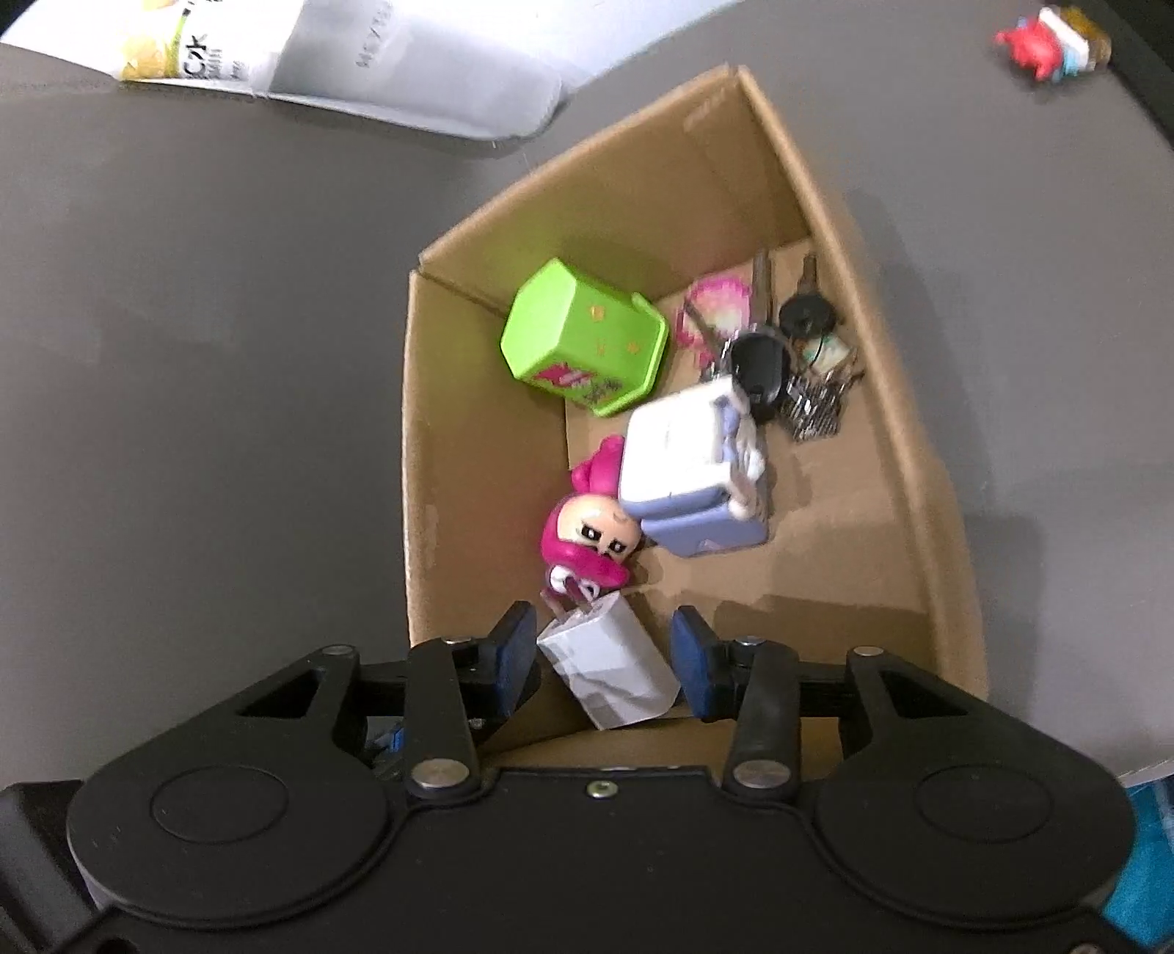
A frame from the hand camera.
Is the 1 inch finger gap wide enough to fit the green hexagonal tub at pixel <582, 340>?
No
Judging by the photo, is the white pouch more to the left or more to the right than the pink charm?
left
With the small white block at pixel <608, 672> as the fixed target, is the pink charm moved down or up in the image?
down
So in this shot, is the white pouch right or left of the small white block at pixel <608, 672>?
left
